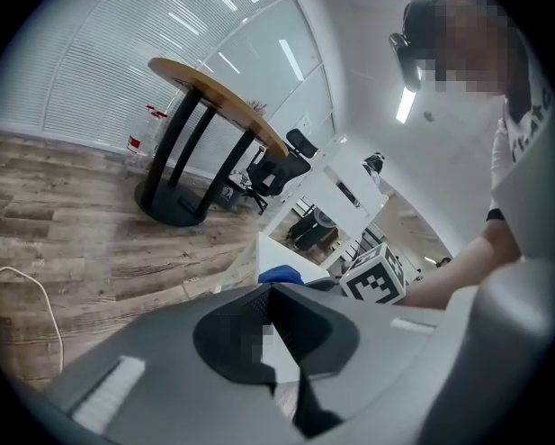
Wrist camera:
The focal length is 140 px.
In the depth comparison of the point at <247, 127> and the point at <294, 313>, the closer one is the point at <294, 313>.
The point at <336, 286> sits 214 millimeters from the camera.
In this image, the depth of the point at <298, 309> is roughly 78 millimeters.
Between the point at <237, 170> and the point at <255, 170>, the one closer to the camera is the point at <255, 170>.
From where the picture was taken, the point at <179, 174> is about 931 millimeters away.
